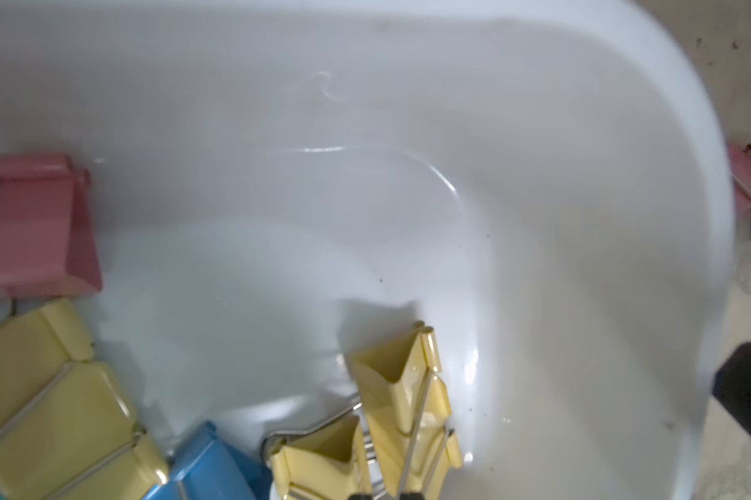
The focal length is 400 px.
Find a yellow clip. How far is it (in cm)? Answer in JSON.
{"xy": [389, 368], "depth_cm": 11.2}
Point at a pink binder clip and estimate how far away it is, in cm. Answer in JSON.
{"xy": [26, 254], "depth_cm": 7.4}
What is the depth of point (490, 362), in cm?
13.6
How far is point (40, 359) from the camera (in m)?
0.08
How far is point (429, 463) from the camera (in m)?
0.12
